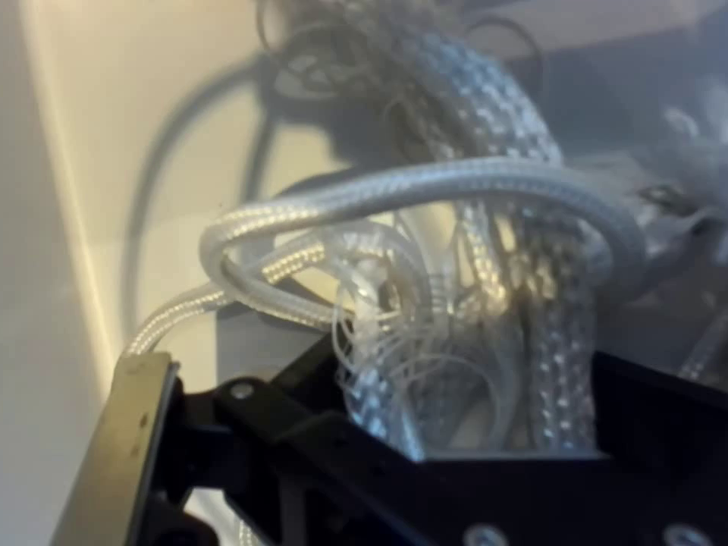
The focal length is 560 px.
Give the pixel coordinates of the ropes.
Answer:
(400,186)

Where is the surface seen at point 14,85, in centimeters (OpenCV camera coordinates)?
(-11.0, -5.9, 17.4)

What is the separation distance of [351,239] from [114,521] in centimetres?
9.0

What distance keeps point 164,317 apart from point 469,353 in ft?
0.335

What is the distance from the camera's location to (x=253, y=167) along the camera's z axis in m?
0.172

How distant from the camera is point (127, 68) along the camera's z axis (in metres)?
0.174

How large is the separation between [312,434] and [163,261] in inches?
4.33

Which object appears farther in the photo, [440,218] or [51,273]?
[51,273]

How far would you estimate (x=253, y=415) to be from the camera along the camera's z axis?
0.338 ft

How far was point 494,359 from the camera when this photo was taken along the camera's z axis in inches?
5.32

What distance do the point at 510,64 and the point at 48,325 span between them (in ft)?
0.528

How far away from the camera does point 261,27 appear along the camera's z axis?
6.38 inches

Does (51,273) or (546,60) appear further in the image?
(51,273)

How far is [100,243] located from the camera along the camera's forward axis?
0.185 metres

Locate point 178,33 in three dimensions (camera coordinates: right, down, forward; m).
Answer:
(-0.057, -0.073, 0.169)

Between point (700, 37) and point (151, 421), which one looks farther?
point (700, 37)

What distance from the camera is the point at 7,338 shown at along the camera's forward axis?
6.38 inches

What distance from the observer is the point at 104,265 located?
18.6 cm
